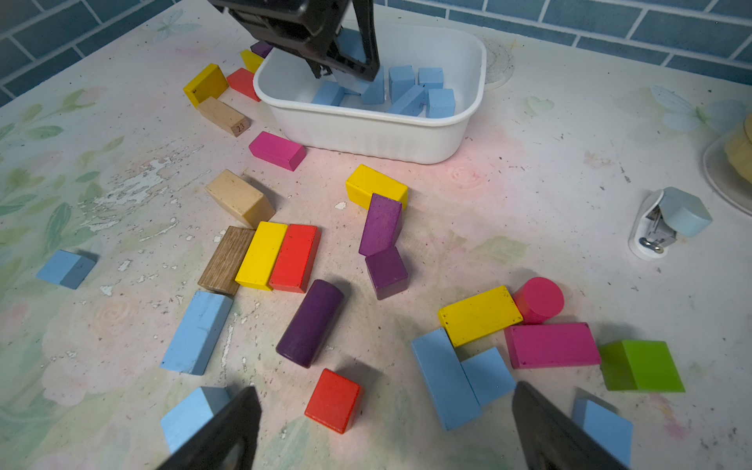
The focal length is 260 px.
<question>If the image's left-right axis were reversed, which side of the purple wooden cylinder near 306,331 would the blue cube near 69,266 be on: right or left?</question>
<answer>right</answer>
<question>After rotating the picture a whole turn, is the blue brick near 194,340 on the left or right of the blue cube near 69,266?</question>
<answer>right</answer>
<question>To check whether a tray fits between them, you run a ruler from the purple wooden cylinder near 306,331 toward the yellow rectangular brick near 484,314. Which way in the picture does it point, right or left?</question>
<answer>right</answer>
<question>On a mirror-reversed display of this view, which side of the blue brick near 194,340 would the yellow rectangular brick near 484,314 show up on, left or right?</question>
<answer>left</answer>
